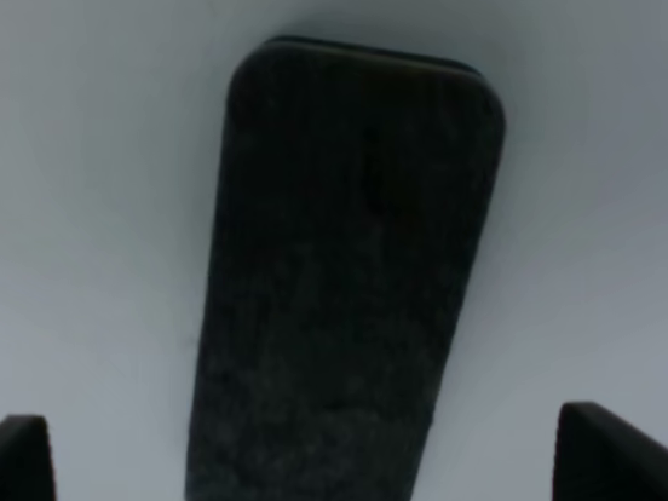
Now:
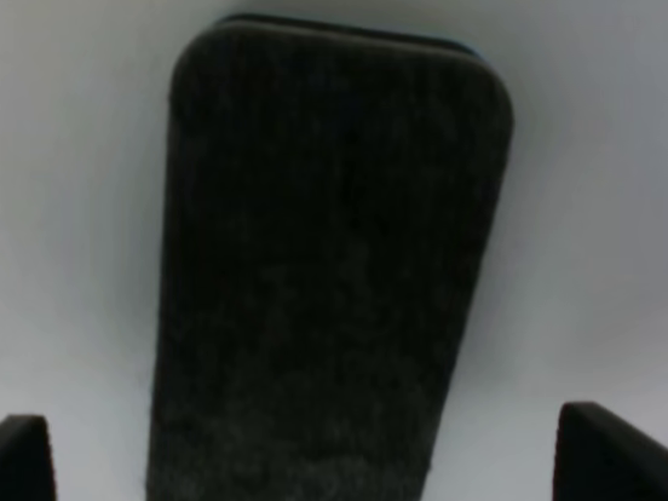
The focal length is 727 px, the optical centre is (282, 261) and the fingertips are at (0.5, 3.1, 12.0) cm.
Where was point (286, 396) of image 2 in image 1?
[310, 353]
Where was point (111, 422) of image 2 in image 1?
[160, 374]
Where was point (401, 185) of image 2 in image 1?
[412, 174]
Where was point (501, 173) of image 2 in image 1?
[495, 170]
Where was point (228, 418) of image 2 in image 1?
[261, 371]
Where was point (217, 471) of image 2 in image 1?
[250, 419]
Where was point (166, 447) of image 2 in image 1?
[208, 395]
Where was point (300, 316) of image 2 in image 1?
[325, 283]
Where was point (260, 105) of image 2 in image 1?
[300, 108]
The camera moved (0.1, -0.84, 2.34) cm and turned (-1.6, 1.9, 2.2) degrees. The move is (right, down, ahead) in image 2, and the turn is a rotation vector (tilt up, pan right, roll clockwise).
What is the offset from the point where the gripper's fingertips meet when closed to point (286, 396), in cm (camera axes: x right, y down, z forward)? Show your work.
Same point in image 1: (310, 353)
Lens distortion: small
With the camera's turn undone = (310, 353) rotated by (1.6, -1.9, -2.2) degrees = (289, 332)
Parallax in y = 332 - 396 = -64 px
Pixels from centre = 332 - 261 = 71 px
Depth = (focal length * move down - pixels from centre * move ahead) / parallax = (727 * (-0.84) - 71 * 2.34) / (-64) = (-610.68 - 166.14) / (-64) = -776.82 / (-64) = 12.1 cm
Right of the camera = (x - centre x) * depth / focal length = (286 - 282) * 12.1 / 727 = 0.1 cm
Down from the camera = (y - centre y) * depth / focal length = (396 - 261) * 12.1 / 727 = 2.2 cm
From the fingertips = (right, down, depth) - fingertips = (0.1, 2.2, 12.1) - (0.5, 3.1, 12.0) = (-0.4, -0.9, 0.1) cm
Between the fingers? yes
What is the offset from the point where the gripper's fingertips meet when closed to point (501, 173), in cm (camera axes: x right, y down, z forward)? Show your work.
Same point in image 1: (495, 170)
Lens distortion: small
With the camera's turn undone = (495, 170) rotated by (1.6, -1.9, -2.2) degrees = (466, 143)
Parallax in x = 466 - 501 = -35 px
Pixels from centre = 466 - 282 = 184 px
Depth = (focal length * move right - pixels from centre * move ahead) / parallax = (727 * 0.1 - 184 * 2.34) / (-35) = (72.7 - 430.56) / (-35) = -357.86 / (-35) = 10.2 cm
Right of the camera = (x - centre x) * depth / focal length = (501 - 282) * 10.2 / 727 = 3.1 cm
Down from the camera = (y - centre y) * depth / focal length = (173 - 261) * 10.2 / 727 = -1.2 cm
From the fingertips = (right, down, depth) - fingertips = (3.1, -1.2, 10.2) - (0.5, 3.1, 12.0) = (2.6, -4.3, -1.8) cm
Between the fingers? no
